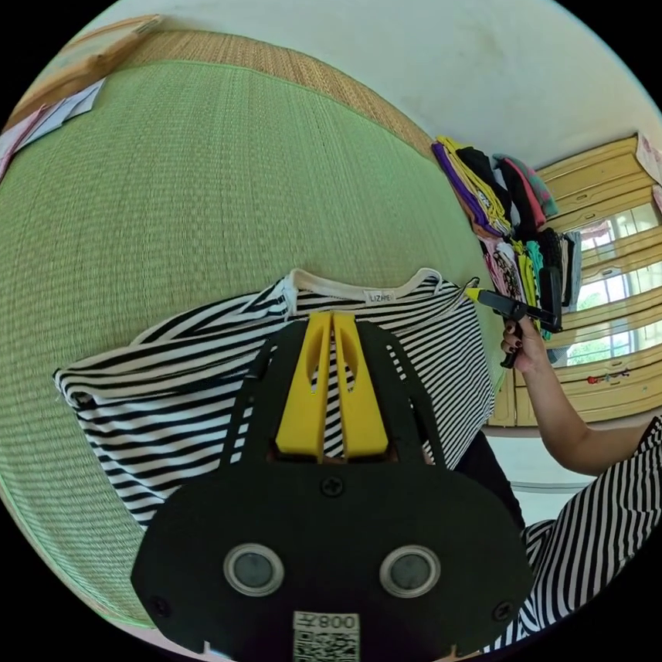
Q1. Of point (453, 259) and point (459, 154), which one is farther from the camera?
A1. point (459, 154)

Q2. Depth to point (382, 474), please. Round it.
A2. 5 cm

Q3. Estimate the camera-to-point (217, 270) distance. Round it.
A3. 21 cm

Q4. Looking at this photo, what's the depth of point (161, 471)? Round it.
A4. 13 cm

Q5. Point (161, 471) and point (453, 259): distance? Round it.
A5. 79 cm

